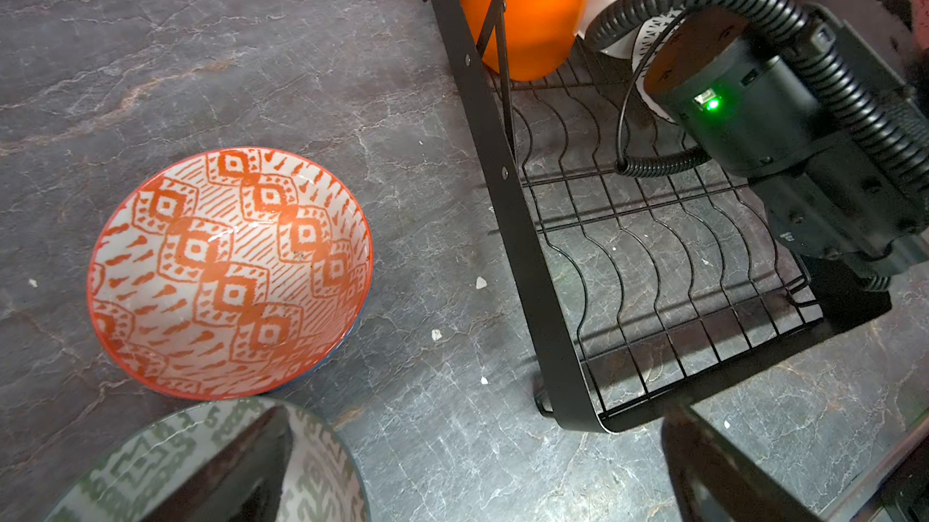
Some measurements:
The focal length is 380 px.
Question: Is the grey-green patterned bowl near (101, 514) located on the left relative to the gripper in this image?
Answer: Yes.

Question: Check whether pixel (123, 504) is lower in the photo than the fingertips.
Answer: Yes.

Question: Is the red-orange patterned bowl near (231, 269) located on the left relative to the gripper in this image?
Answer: Yes.

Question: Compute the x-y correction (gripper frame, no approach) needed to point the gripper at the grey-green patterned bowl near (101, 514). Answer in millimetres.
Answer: Aligning the claw with the grey-green patterned bowl near (101, 514) in the end effector's frame takes 144 mm left and 75 mm down.

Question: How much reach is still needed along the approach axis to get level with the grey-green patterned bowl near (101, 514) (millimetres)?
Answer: I'd say 20 mm.

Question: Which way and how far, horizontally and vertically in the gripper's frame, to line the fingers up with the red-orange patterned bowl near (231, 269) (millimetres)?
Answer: It's 140 mm left and 38 mm down in the gripper's frame.

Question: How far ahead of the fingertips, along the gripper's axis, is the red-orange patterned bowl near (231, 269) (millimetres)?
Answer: 120 mm more.

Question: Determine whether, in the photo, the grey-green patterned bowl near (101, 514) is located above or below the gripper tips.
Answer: The grey-green patterned bowl near (101, 514) appears below the gripper tips in the photo.

